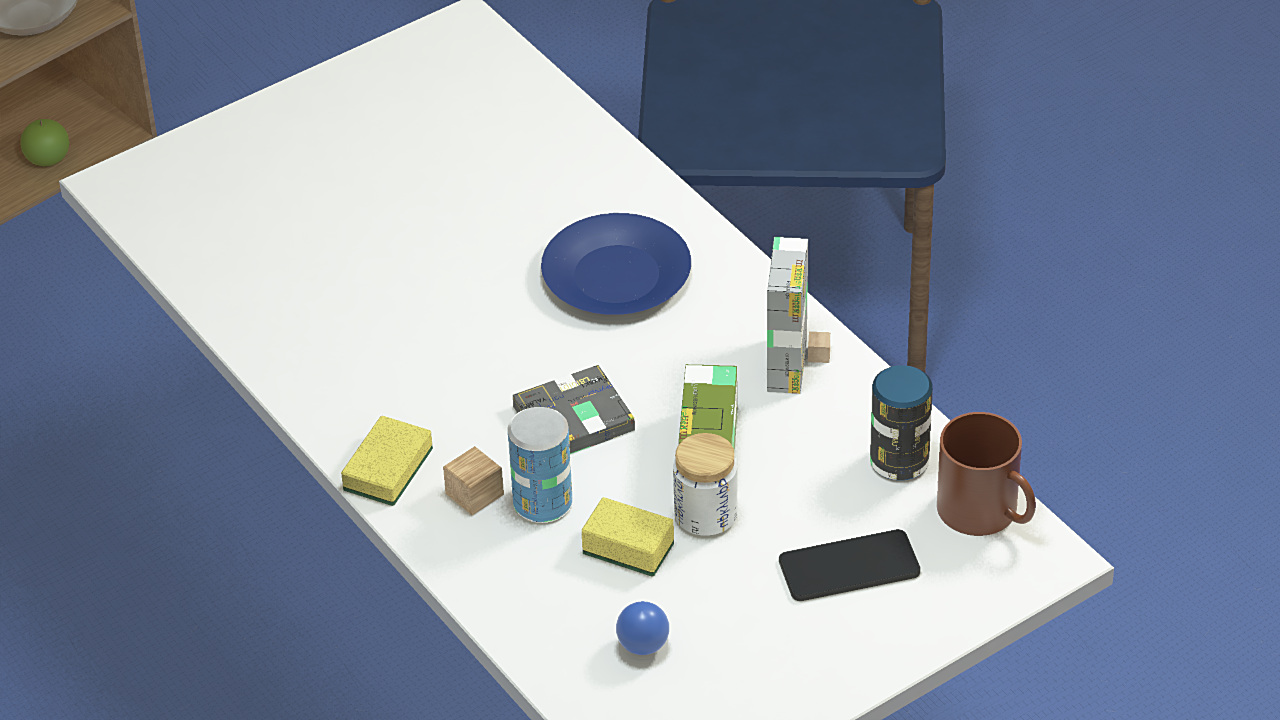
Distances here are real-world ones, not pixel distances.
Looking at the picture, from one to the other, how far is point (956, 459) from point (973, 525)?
0.08 metres

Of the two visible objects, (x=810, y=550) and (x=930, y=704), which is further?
(x=930, y=704)

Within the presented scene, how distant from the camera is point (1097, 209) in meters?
5.33

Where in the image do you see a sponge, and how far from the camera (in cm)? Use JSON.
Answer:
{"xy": [387, 460], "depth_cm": 370.0}

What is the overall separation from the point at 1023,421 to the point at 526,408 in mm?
1420

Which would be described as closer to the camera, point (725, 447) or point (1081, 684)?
point (725, 447)

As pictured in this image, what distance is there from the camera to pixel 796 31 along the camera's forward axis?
4944mm

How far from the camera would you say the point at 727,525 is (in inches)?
143.33

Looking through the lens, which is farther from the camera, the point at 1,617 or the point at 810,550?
the point at 1,617

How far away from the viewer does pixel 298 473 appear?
4.96 m

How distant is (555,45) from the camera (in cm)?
566.6

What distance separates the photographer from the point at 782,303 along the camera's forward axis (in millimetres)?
3703

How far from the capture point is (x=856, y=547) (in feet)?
11.87

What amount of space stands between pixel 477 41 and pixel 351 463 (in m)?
0.78

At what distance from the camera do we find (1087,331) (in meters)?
5.13

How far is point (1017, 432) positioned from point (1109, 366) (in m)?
1.51

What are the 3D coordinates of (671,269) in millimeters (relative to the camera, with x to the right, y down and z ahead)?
(37, -107, 3939)

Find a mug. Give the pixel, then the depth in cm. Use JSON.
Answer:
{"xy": [981, 475], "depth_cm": 356.9}

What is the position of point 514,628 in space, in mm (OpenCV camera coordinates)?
(-134, 286, 3558)
